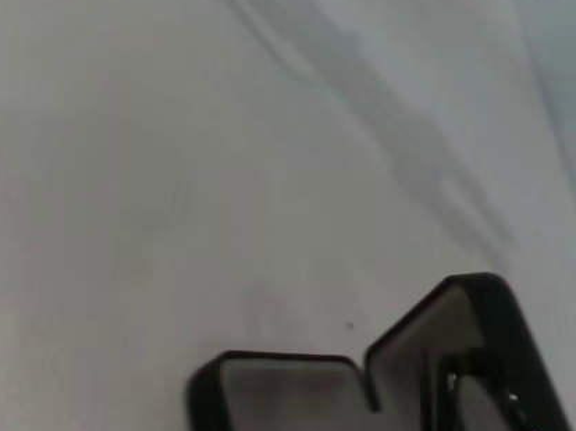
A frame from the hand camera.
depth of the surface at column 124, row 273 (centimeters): 22.0
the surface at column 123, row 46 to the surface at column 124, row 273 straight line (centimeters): 8.2
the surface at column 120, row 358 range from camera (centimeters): 20.5
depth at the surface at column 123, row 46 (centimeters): 26.5
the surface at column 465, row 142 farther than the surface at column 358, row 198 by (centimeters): 10.9
